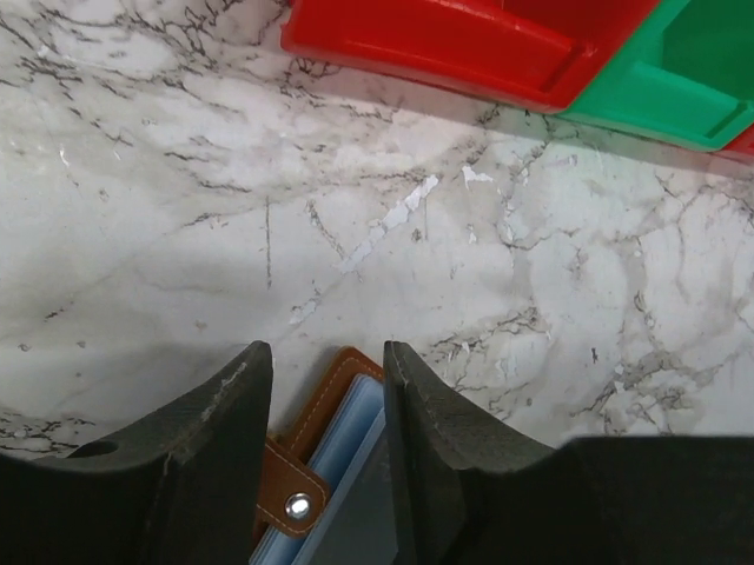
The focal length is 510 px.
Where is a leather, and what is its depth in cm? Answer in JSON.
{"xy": [289, 477], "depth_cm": 16.8}
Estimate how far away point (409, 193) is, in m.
0.208
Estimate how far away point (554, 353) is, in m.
0.261
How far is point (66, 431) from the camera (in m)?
0.155
